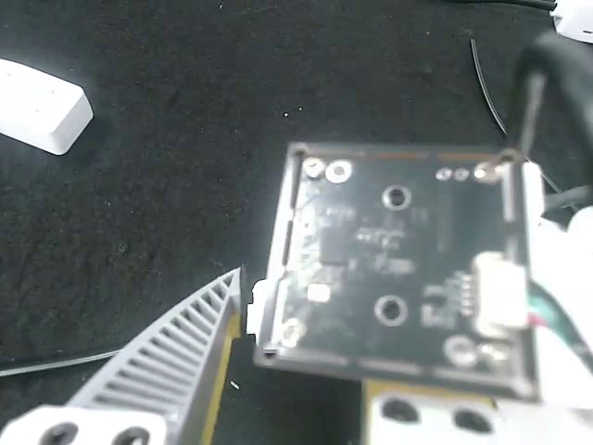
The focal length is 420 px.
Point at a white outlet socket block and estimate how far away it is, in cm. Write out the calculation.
Position in the image: (46, 111)
Opposite edges: (25, 142), (51, 75)
Span in the image = √((51 − 25)² + (142 − 75)²) = 72 px
Actual span ≈ 3.2 cm
Distance = focal length × actual span / span in the image = 420 × 3.2 / 72 = 18.7 cm
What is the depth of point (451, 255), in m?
0.078
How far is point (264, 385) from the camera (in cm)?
16.4
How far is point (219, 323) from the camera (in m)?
0.100
